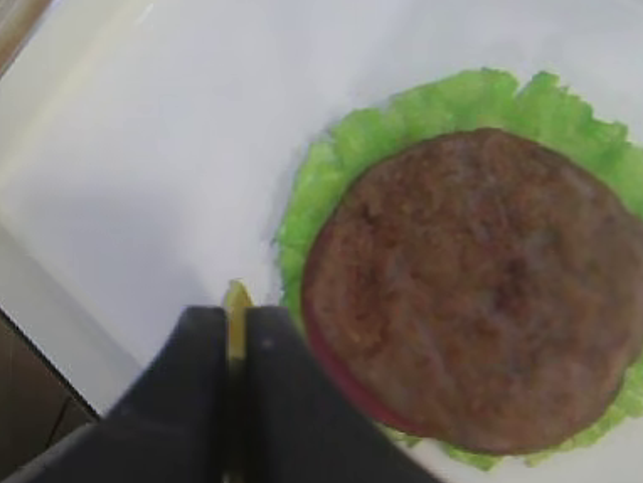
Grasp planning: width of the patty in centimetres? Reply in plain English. I'd estimate 8.8 centimetres.
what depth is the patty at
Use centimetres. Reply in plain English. Approximately 22.9 centimetres.
